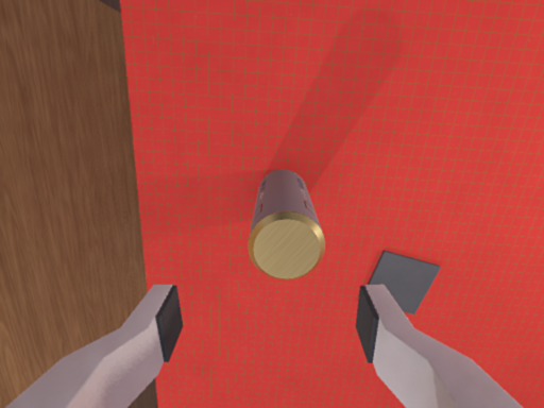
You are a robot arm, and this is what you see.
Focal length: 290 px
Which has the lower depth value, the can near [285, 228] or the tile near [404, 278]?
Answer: the can
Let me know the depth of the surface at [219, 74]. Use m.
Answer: 0.284 m
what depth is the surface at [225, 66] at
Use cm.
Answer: 28.1 cm
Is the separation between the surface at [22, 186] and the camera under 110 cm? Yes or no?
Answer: yes
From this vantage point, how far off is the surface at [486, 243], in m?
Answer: 0.341 m
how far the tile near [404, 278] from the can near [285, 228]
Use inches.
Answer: 9.2 in
